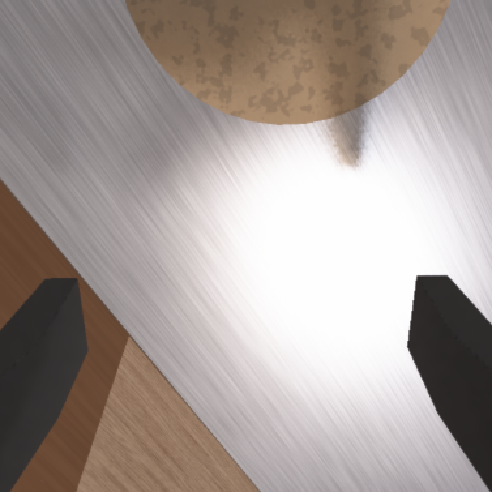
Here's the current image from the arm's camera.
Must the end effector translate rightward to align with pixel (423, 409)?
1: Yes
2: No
1
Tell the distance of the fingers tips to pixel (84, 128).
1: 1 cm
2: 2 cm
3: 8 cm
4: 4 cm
3
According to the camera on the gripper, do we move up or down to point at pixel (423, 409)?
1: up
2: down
2
